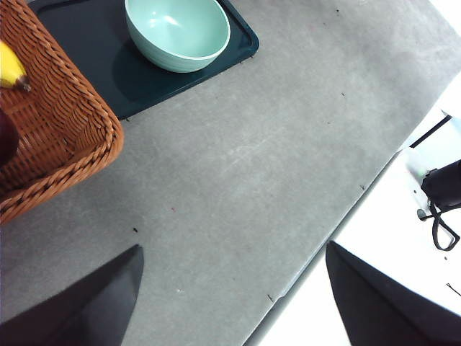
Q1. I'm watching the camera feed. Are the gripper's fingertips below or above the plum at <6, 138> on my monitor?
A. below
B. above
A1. A

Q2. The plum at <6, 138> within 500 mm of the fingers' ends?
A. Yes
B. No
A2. A

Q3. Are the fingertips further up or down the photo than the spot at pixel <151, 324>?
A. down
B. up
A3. B

